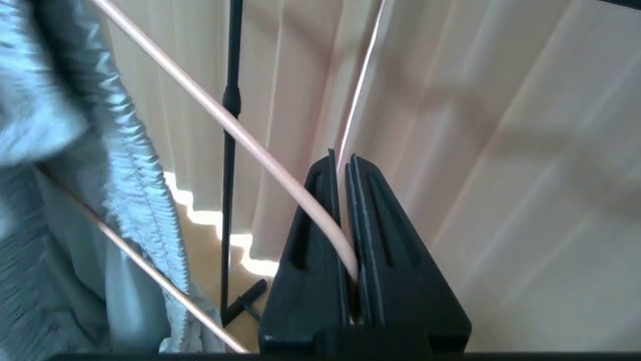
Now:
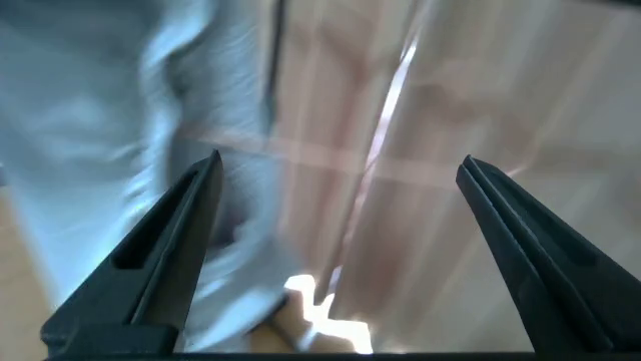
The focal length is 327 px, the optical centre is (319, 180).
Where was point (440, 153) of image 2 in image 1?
[408, 139]
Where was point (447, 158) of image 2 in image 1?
[415, 144]
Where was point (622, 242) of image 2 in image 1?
[578, 221]
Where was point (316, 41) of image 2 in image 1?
[282, 25]
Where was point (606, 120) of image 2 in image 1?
[564, 105]
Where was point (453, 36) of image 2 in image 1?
[417, 20]
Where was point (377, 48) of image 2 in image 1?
[342, 32]
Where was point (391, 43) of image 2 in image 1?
[356, 27]
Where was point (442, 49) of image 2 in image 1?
[407, 34]
